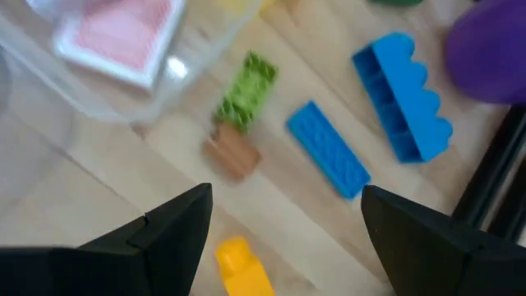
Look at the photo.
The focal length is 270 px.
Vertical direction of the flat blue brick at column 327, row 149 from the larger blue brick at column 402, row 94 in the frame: down
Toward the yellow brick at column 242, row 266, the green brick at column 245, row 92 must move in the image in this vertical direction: down.
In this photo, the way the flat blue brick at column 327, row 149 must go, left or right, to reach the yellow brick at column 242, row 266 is left.
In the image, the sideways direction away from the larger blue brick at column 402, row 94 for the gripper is left.
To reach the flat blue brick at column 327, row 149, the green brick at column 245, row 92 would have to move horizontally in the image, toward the right.
